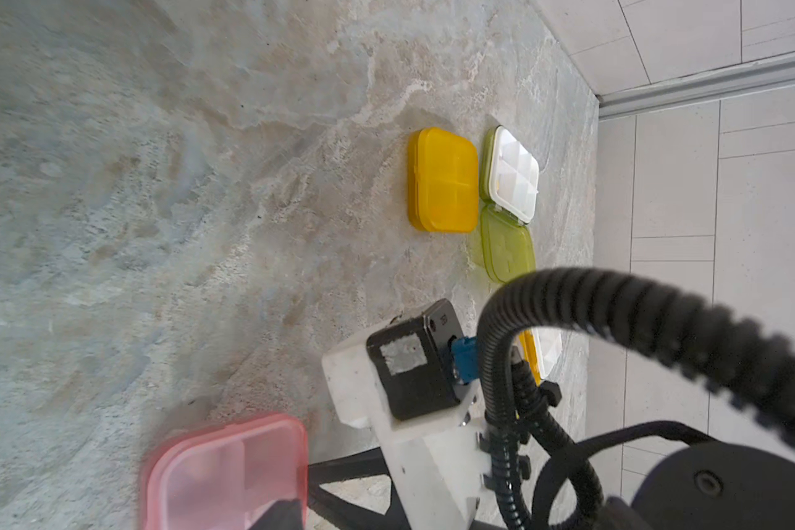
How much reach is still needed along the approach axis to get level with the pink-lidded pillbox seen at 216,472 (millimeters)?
approximately 70 millimeters

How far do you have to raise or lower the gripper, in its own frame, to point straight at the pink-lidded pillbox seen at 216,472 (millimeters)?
73 millimeters down

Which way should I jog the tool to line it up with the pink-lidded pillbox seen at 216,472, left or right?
left

